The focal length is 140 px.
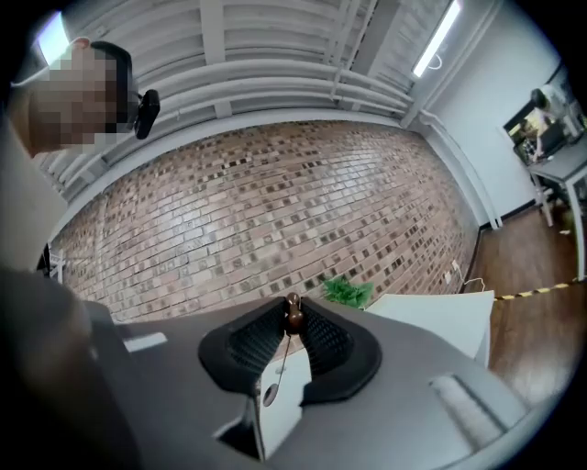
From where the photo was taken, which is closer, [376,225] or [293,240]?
[293,240]

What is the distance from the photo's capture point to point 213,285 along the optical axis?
0.604 m

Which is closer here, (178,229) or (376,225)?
(178,229)

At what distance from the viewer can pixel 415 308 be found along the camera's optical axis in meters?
0.436

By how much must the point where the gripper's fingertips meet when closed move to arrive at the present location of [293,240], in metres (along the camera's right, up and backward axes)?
(-0.008, 0.002, -0.647)

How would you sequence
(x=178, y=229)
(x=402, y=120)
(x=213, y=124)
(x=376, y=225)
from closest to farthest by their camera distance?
(x=178, y=229) < (x=376, y=225) < (x=213, y=124) < (x=402, y=120)

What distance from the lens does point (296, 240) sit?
757mm

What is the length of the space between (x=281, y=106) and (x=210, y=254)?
1.739m

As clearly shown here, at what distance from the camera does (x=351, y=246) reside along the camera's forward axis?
80.0cm

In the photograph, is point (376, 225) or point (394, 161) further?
point (394, 161)

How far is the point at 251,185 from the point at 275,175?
174 mm

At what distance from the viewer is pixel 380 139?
133.0cm

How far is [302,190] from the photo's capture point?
0.872 m

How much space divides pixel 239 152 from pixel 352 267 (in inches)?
43.12

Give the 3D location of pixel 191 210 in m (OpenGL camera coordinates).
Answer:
(-0.621, 0.119, -0.702)

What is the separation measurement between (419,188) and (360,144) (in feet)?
2.627

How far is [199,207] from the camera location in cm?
71.7

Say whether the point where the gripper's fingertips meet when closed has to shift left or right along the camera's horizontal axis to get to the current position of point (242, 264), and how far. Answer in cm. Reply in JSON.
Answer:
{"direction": "left", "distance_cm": 26.3}

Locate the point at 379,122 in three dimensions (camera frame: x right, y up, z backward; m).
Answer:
(1.211, 1.571, -1.516)

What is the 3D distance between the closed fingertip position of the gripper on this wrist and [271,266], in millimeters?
607

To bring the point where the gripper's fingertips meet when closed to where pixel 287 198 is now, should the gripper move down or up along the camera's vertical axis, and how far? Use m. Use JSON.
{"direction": "up", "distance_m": 0.250}

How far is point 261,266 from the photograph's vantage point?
679mm

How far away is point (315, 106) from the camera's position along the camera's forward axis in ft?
4.837

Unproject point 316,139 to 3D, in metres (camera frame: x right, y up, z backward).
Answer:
(0.188, 0.816, -1.090)

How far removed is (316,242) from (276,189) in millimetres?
412

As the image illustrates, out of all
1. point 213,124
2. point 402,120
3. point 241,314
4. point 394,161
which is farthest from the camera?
point 402,120

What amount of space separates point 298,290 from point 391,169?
140.2 centimetres
